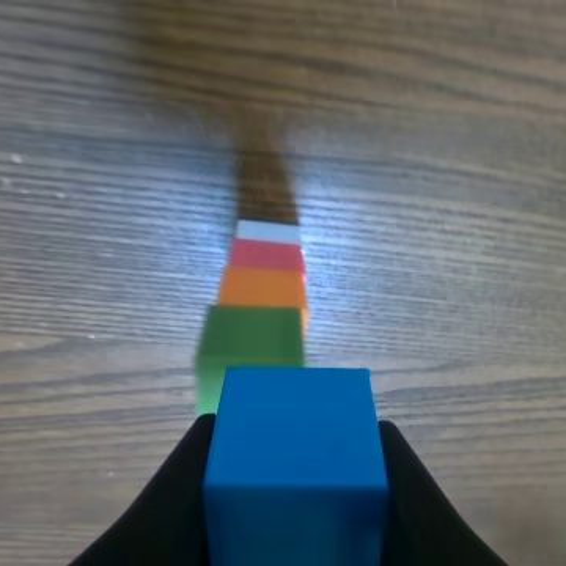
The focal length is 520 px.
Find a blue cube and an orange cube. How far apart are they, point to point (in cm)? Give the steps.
Blue cube: at (297, 492), depth ~ 7.1 cm
Orange cube: at (255, 288), depth ~ 15.0 cm
Difference in the image plane ~ 3.0 cm
Depth difference = 15.0 - 7.1 = 7.9 cm
Straight-line distance = sqrt(difference in the image plane**2 + depth difference**2) = sqrt(3.0**2 + 7.9**2) = 8.5 cm
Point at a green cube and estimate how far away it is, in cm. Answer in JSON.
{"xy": [252, 337], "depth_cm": 13.1}
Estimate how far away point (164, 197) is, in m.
0.20
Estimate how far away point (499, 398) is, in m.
0.26
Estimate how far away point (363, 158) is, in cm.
20.2
